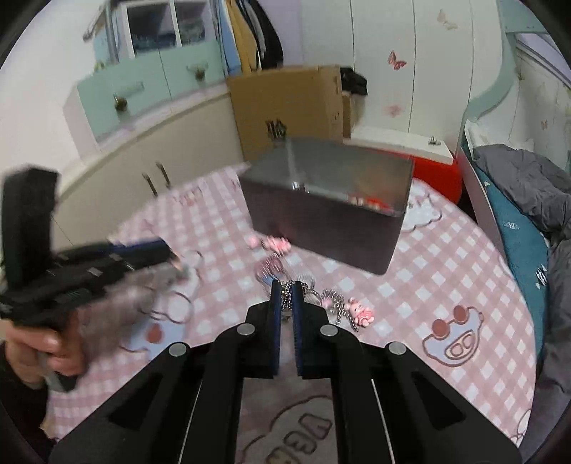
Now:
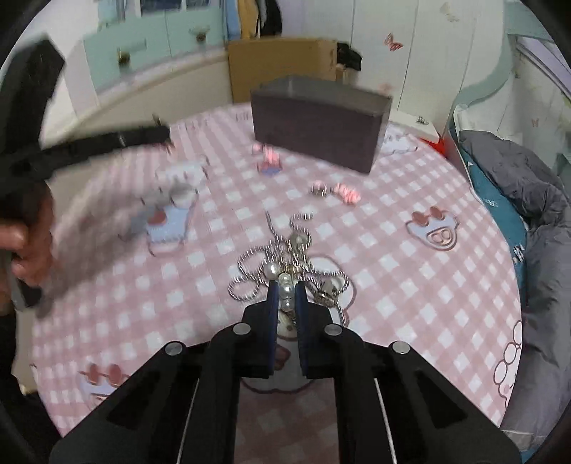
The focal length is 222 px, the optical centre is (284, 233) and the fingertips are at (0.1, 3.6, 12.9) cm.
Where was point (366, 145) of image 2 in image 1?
[381, 247]
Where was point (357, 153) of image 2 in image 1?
[372, 254]
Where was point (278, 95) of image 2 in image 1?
[270, 183]
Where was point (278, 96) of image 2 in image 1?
[270, 184]
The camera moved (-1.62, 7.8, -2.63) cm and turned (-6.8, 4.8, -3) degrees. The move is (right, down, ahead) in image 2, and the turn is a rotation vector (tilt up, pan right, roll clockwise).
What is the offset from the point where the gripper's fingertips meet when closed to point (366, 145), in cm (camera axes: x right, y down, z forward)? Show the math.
In image 1: (381, 247)
Lens distortion: too large to triangulate
Estimated depth ≈ 18.6 cm
Right of the camera ≈ 7.6 cm
Down from the camera ≈ -8.2 cm
Offset = (right, down, depth) − fingertips = (7.6, -8.2, 18.6) − (0.1, 3.6, 12.9) = (7.5, -11.8, 5.7) cm
Is that point where the fingertips would close? no
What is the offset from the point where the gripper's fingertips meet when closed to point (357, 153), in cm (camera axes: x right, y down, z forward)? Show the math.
In image 1: (372, 254)
Lens distortion: too large to triangulate
Estimated depth ≈ 19.8 cm
Right of the camera ≈ 7.0 cm
Down from the camera ≈ -7.8 cm
Offset = (right, down, depth) − fingertips = (7.0, -7.8, 19.8) − (0.1, 3.6, 12.9) = (6.9, -11.4, 6.9) cm
Is that point where the fingertips would close? no
